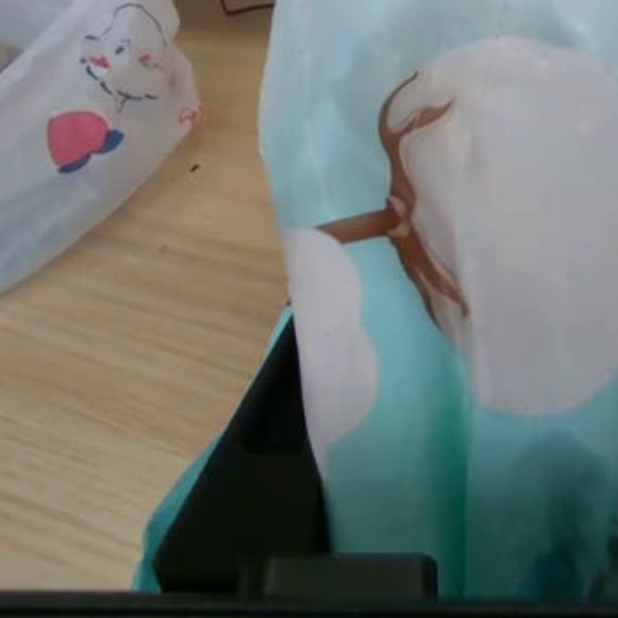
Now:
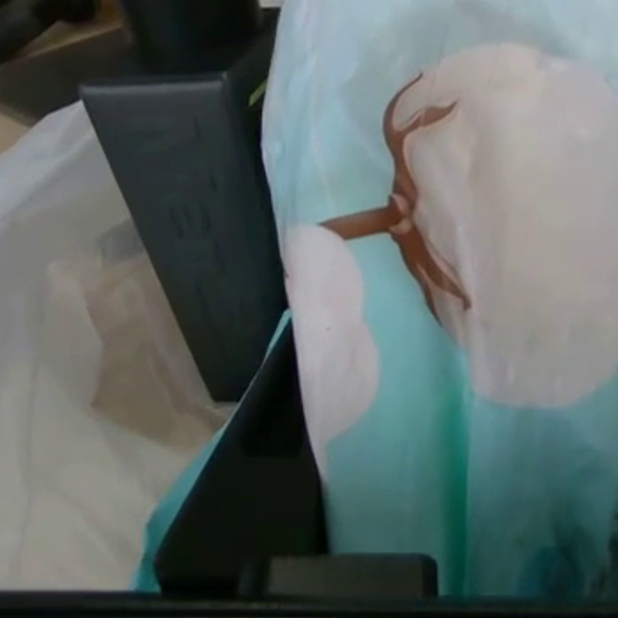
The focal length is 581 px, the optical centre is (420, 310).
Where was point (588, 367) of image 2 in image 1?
moved
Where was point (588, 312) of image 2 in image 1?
moved
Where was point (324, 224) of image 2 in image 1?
moved
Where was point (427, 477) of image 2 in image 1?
moved
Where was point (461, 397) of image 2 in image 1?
moved
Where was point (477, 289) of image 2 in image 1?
moved
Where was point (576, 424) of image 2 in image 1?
moved
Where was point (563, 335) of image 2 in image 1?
moved
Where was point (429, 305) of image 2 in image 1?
moved
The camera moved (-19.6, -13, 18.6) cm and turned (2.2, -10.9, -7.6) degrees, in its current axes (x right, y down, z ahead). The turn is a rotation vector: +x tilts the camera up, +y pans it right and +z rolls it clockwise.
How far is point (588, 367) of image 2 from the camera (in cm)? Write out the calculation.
Same point in image 1: it moved, so can't triangulate
Depth by eye ~ 6.9 cm
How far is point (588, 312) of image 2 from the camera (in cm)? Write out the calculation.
Same point in image 1: it moved, so can't triangulate
Depth by eye ~ 6.8 cm
